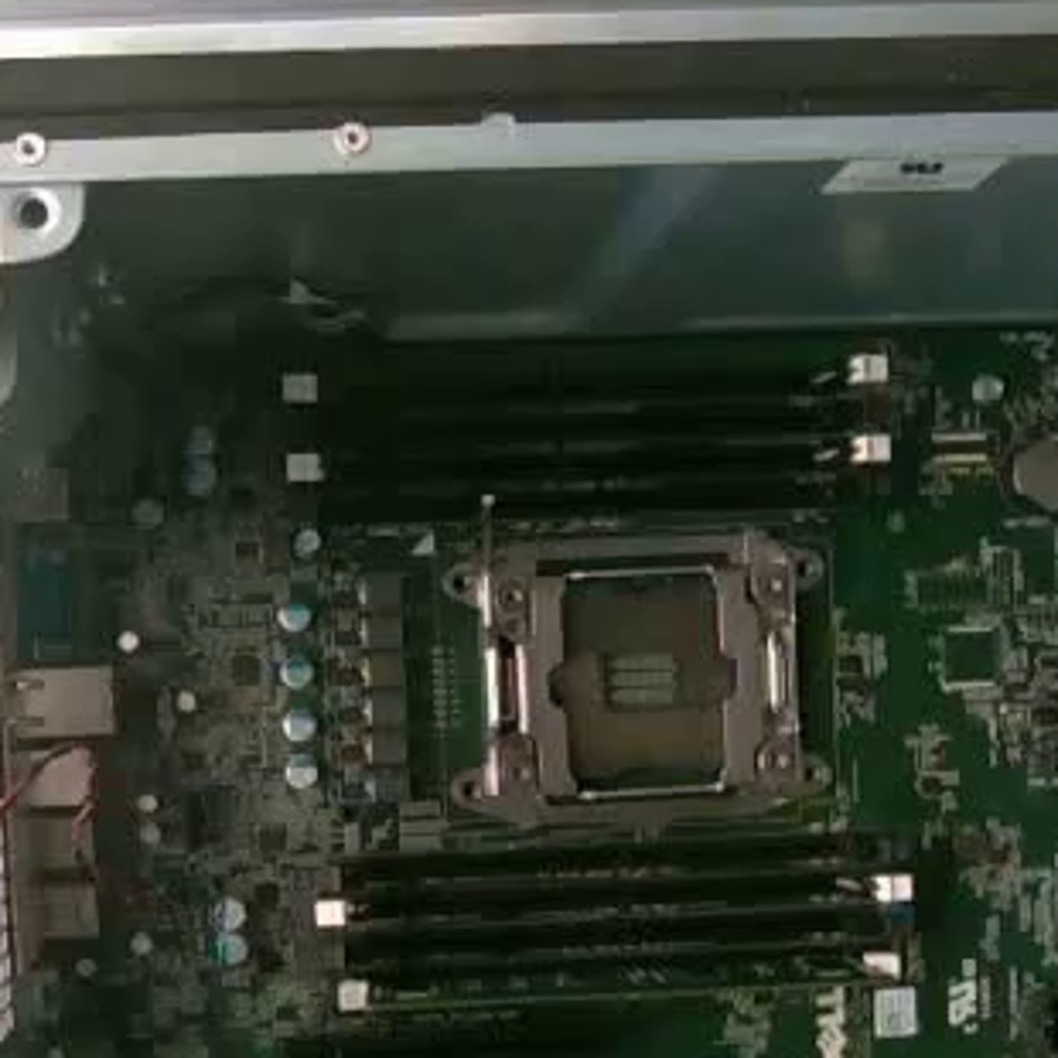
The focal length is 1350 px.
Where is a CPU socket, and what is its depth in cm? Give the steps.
Location: (636, 653)
Edge pixels: (486, 684), (793, 674)
Size in pixels = √((793 − 486)² + (684 − 674)²) = 307 px
Physical size ≈ 8.2 cm
Depth = focal length × physical size / size in pixels = 1350 × 8.2 / 307 = 36.1 cm
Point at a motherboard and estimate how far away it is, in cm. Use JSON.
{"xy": [585, 766], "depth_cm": 35.9}
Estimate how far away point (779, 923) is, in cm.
36.1
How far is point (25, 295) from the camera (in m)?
0.222
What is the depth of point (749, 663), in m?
0.357
